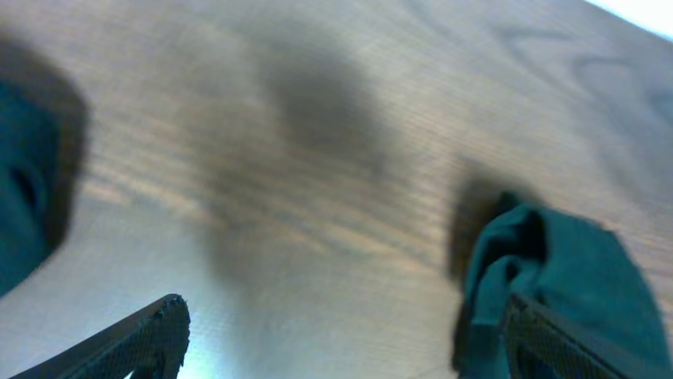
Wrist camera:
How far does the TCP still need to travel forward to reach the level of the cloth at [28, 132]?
3.6 in
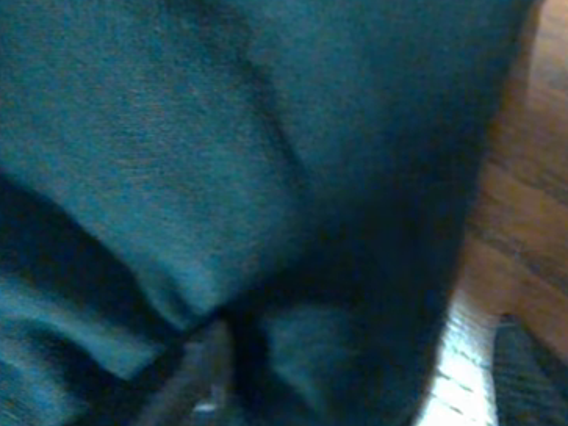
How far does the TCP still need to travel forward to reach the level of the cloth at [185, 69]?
1.3 in
